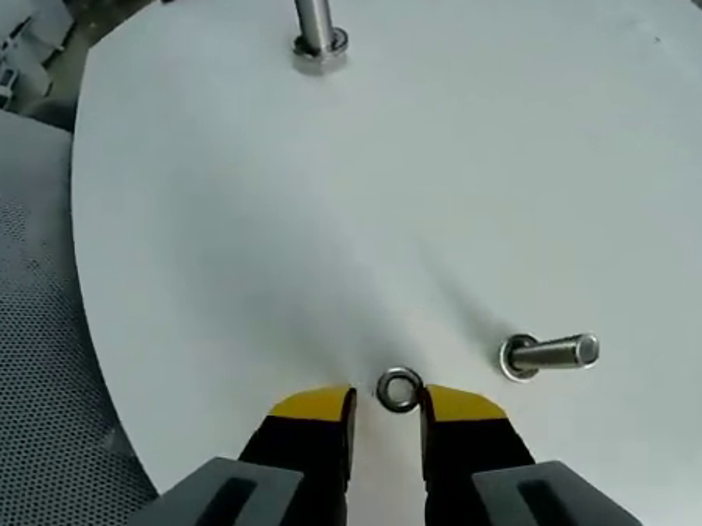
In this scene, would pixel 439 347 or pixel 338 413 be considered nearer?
pixel 338 413

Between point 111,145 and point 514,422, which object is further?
point 111,145

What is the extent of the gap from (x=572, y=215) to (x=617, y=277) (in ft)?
0.134

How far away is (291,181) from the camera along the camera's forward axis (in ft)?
0.526

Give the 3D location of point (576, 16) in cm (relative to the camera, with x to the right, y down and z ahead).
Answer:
(21.5, -23.6, 19.2)

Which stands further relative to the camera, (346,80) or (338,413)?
(346,80)

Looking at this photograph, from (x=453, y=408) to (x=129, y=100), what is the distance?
30.9 centimetres

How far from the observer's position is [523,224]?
5.50 inches

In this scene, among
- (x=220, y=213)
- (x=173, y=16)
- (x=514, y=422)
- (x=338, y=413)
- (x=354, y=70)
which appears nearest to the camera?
(x=338, y=413)

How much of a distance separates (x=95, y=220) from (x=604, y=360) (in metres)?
0.306

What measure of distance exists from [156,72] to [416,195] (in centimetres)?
25.2

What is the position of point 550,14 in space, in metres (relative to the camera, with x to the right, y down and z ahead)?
(0.177, -0.223, 0.193)

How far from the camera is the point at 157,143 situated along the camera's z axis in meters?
0.184

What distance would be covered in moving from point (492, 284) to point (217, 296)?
12.5cm

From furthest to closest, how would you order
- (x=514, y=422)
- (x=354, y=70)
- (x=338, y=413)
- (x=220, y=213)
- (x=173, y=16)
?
(x=173, y=16), (x=354, y=70), (x=220, y=213), (x=514, y=422), (x=338, y=413)

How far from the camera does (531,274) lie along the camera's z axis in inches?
5.23

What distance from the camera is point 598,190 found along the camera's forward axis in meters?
0.140

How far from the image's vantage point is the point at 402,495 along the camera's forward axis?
11.2cm

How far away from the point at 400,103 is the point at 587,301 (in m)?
0.144

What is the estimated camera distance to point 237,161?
169 mm

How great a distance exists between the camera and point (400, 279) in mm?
140

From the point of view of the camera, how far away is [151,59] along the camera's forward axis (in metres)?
0.226

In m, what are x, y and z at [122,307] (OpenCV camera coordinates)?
(-0.128, 0.027, 0.151)
